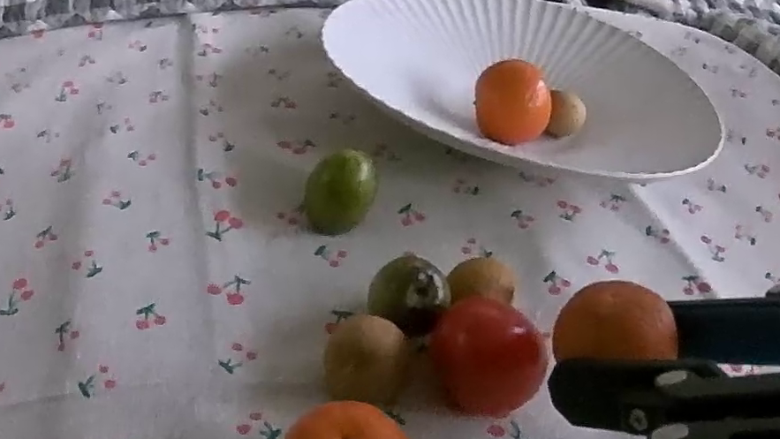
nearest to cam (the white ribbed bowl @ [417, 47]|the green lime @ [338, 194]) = green lime
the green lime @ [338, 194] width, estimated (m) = 0.03
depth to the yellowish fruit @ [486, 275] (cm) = 23
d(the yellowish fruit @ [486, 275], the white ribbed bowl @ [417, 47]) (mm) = 191
